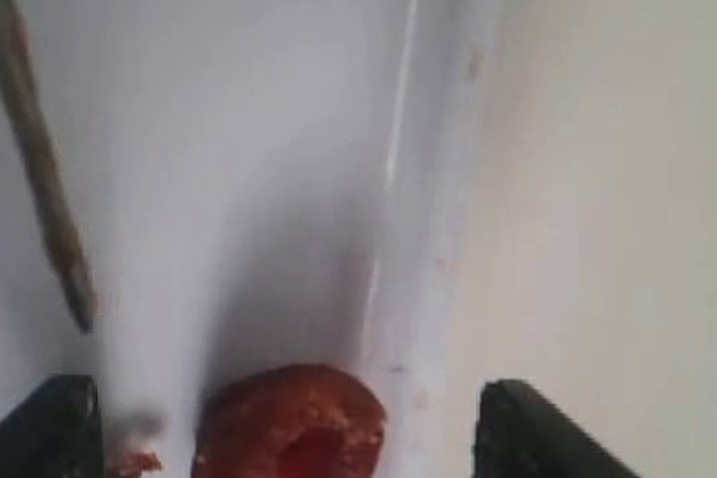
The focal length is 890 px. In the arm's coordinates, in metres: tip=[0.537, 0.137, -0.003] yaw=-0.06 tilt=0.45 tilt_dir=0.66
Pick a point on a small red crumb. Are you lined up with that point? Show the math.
Small red crumb: at (131, 471)
Going straight down, the gripper lands at: (286, 434)
Error right in the picture ~ -0.020 m
Error up in the picture ~ -0.008 m
Picture right, in the arm's axes = (cos(yaw), sin(yaw)) = (cos(-0.06), sin(-0.06)) = (0.998, -0.060)
Picture up, in the arm's axes = (-sin(yaw), cos(yaw)) = (0.060, 0.998)
Move = error right * picture right + error up * picture up = -0.020 * (0.998, -0.060) + (-0.008) * (0.060, 0.998) = (-0.020, -0.007) m
Target = tip + move = (0.537, 0.137) + (-0.020, -0.007) = (0.517, 0.130) m
Distance to move = sqrt((-0.020)**2 + (-0.007)**2) = 0.021 m
Lined up (within 0.02 m)? 0.021 >= 0.02, so no
